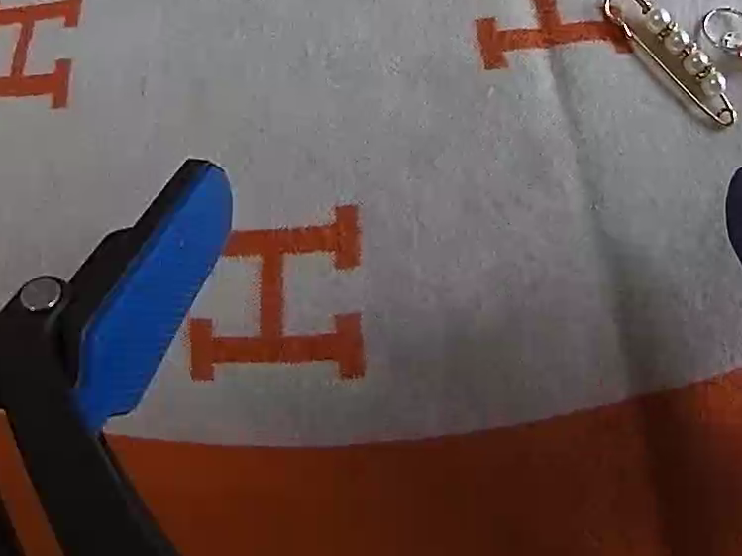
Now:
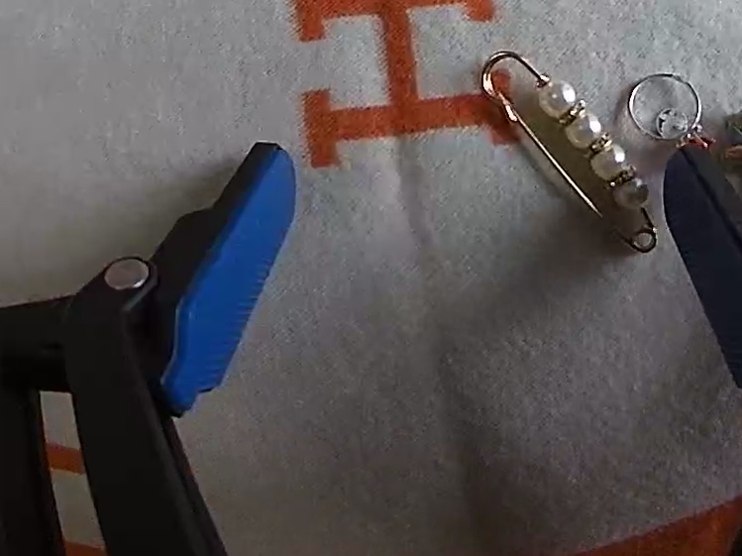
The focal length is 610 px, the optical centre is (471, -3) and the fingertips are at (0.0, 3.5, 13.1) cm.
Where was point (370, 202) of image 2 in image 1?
[531, 92]
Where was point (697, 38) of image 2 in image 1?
out of view
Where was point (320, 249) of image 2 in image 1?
[494, 127]
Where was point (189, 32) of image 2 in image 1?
out of view
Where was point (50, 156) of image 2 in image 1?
[250, 74]
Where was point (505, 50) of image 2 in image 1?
out of view
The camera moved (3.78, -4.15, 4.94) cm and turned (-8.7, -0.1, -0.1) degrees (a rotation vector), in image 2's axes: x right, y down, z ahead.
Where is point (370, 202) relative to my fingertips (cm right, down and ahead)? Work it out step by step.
Same point in image 1: (531, 92)
Lens distortion: small
Corrected for the turn = (531, 92) rotated by (8.7, 0.1, 0.1) degrees = (531, -1)
Parallax in y = -1 − 202 = -203 px
Pixels from centre = -1 − (-3) = 2 px
Depth = (focal length × move down − pixels from centre × move ahead) / parallax = (610 × (-4.15) − 2 × 4.94) / (-203) = (-2531.5 − 9.88) / (-203) = -2541.38 / (-203) = 12.5 cm
Right of the camera ≈ -2.2 cm
Down from the camera ≈ 4.4 cm
Offset = (right, down, depth) − fingertips = (-2.2, 4.4, 12.5) − (0.0, 3.5, 13.1) = (-2.2, 0.9, -0.6) cm
Between the fingers? maybe
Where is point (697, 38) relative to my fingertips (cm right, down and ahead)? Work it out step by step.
Same point in image 1: out of view, so can't triangulate
Depth by eye ≈ 13.8 cm
Right of the camera ≈ 5.4 cm
Down from the camera ≈ 1.0 cm
Offset = (right, down, depth) − fingertips = (5.4, 1.0, 13.8) − (0.0, 3.5, 13.1) = (5.4, -2.5, 0.7) cm
Between the fingers? no
